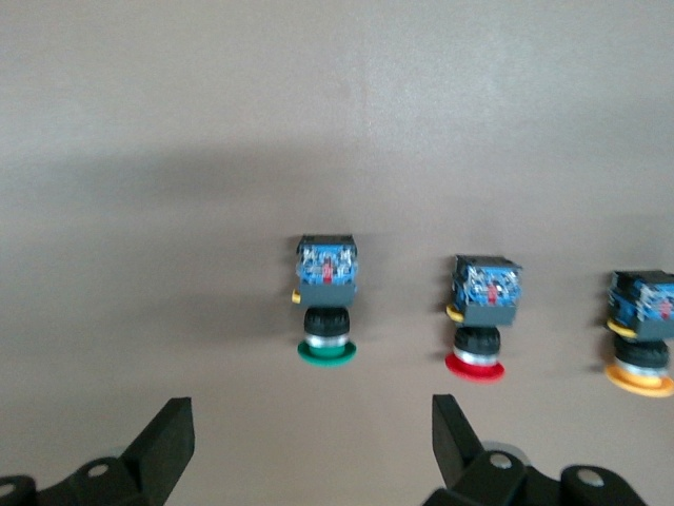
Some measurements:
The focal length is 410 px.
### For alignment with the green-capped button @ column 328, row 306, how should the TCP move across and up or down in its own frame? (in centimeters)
Right by 0.5 cm and up by 1.7 cm

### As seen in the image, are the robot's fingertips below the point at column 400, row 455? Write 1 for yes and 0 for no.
0

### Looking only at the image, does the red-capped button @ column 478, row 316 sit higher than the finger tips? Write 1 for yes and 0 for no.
1

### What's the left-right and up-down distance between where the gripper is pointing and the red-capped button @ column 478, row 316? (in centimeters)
Right by 9.7 cm and up by 1.1 cm

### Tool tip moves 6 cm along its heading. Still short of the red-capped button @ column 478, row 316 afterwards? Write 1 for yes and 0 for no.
1

